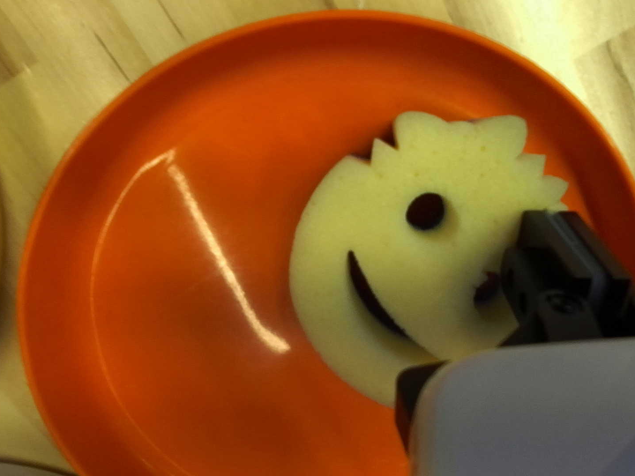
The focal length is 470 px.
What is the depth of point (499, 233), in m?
0.15
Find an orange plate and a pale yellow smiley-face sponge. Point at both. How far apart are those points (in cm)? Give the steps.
Orange plate: at (228, 114), depth ≈ 18.0 cm
Pale yellow smiley-face sponge: at (361, 220), depth ≈ 16.0 cm
Offset across the image ≈ 6.6 cm
Depth offset = 18.0 - 16.0 = 2.0 cm
Straight-line distance = √(offset across the image² + depth offset²) = √(6.6² + 2.0²) = 6.9 cm
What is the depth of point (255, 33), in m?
0.15
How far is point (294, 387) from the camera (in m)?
0.22
